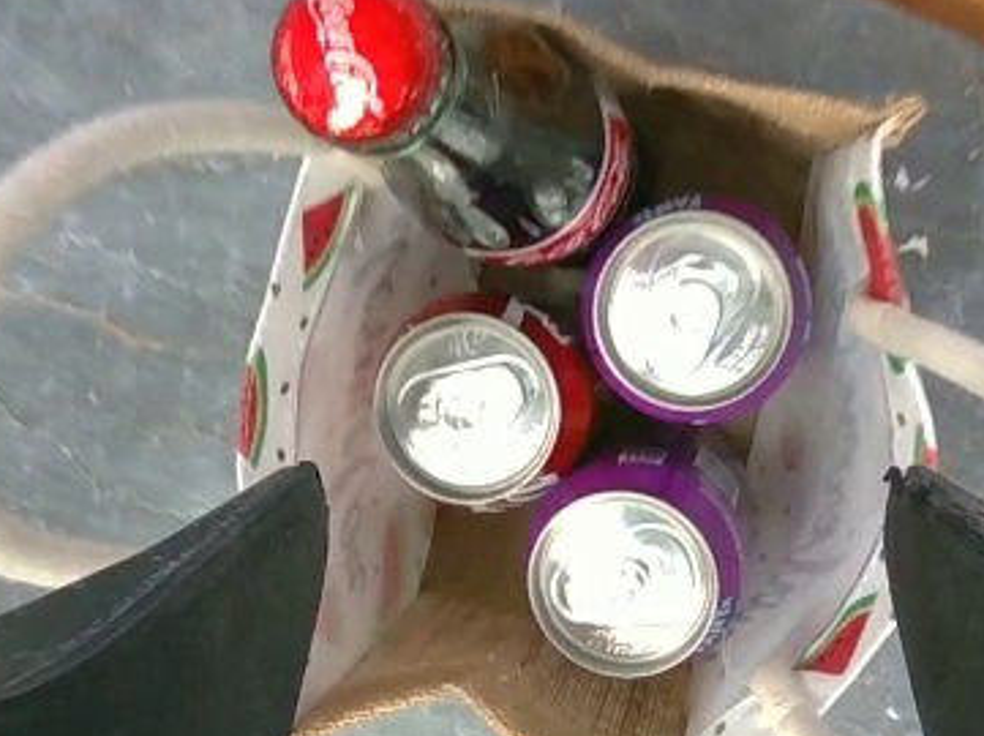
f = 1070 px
Am I closer to the red can at pixel column 486, row 385 or to the bag at pixel column 426, row 611? -> The red can
Looking at this photo, what's the depth of the purple can at pixel column 699, row 295? -> 28.8 centimeters
What forward advance puts the fingertips level with the dark bottle? -> 9.1 centimeters
For alignment with the purple can at pixel column 699, row 295, what lateral step should the arm take? -> Right: 2.5 centimeters
To center the gripper on the dark bottle, go left or right? -> Left
